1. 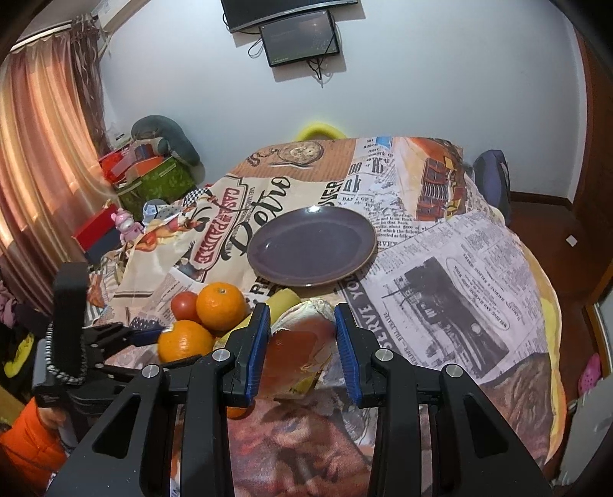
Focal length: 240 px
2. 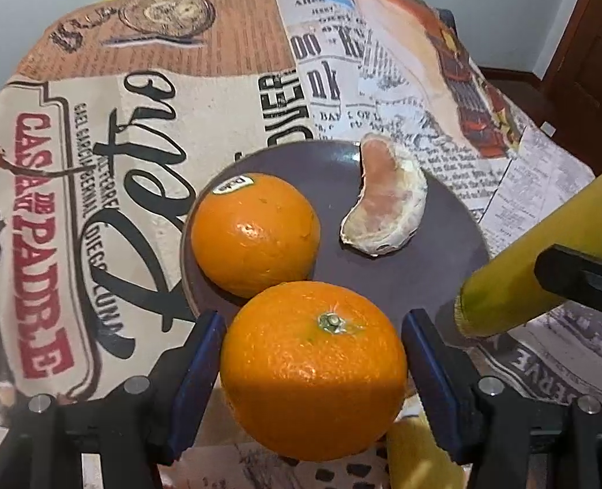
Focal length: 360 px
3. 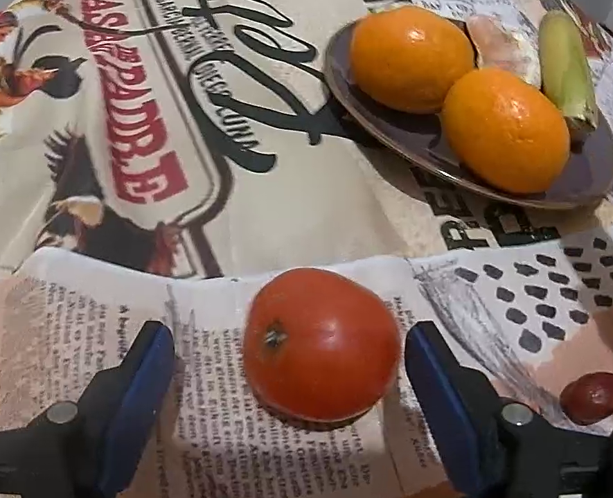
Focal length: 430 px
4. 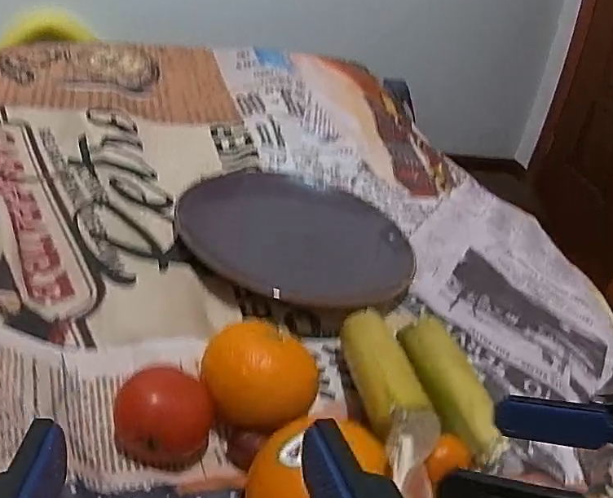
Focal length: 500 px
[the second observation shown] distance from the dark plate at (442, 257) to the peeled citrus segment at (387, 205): 5.1 cm
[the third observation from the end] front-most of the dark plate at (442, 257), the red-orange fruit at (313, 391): the red-orange fruit
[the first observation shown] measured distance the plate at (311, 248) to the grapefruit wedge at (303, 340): 26.1 cm
